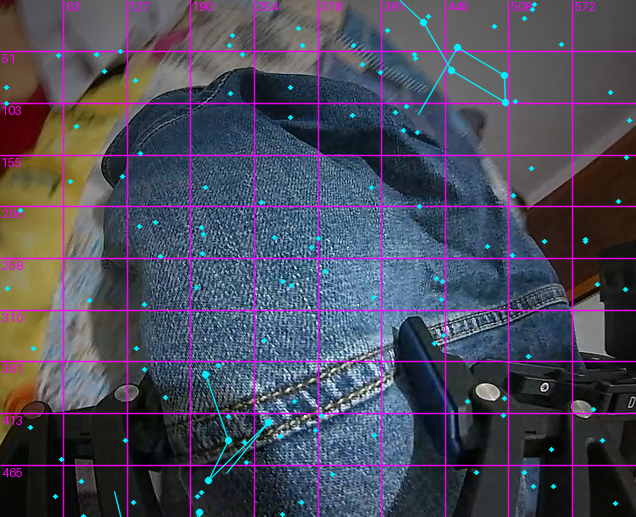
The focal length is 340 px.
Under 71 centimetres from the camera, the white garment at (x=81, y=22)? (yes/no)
Yes
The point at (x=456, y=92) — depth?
152 centimetres
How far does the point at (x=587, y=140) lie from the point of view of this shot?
167 centimetres
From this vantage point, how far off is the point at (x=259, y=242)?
10 centimetres
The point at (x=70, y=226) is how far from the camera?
21 centimetres
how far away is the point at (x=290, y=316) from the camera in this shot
9 centimetres
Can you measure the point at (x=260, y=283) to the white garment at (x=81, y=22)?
48 centimetres
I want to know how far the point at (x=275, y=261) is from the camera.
10 centimetres
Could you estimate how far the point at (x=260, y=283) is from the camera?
10 centimetres
